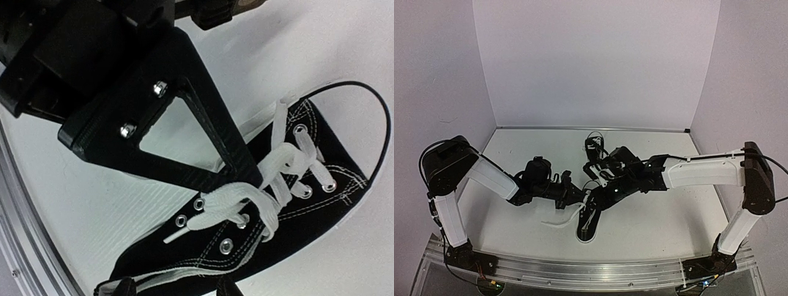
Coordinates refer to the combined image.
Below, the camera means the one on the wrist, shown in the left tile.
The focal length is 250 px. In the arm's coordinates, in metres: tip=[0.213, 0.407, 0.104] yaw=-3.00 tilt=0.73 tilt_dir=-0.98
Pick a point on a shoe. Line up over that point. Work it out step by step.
Shoe: pixel (255, 239)
Spot straight below the gripper: (212, 259)
Offset right in the picture ≈ 0.026 m
Offset up in the picture ≈ 0.013 m
Picture right, in the arm's axes = (cos(yaw), sin(yaw)) = (cos(-3.00), sin(-3.00)) = (-0.990, -0.141)
Picture up, in the arm's axes = (-sin(yaw), cos(yaw)) = (0.141, -0.990)
Move = offset right × picture right + offset up × picture up = 0.026 × (-0.990, -0.141) + 0.013 × (0.141, -0.990) = (-0.024, -0.017) m
Target = tip + move = (0.213, 0.407) + (-0.024, -0.017) = (0.189, 0.390) m
Distance to move = √((-0.024)² + (-0.017)²) = 0.029 m
Lined up already (within 0.02 m)? 0.029 ≥ 0.02, so no
